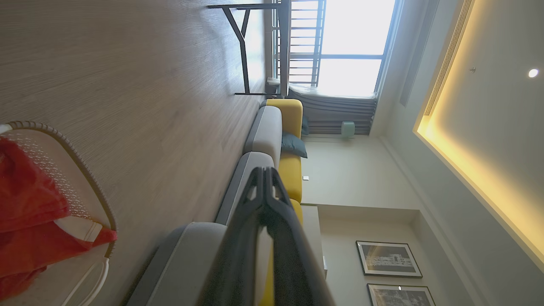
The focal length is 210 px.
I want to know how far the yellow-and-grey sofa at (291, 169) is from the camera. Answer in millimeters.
2592 mm
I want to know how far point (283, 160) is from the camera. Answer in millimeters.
2749 mm
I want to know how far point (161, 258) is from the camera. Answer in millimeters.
682 mm
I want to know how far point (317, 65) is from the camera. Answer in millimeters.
3661 mm
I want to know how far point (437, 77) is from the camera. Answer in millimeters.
2558 mm
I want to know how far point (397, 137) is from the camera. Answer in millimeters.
3512 mm
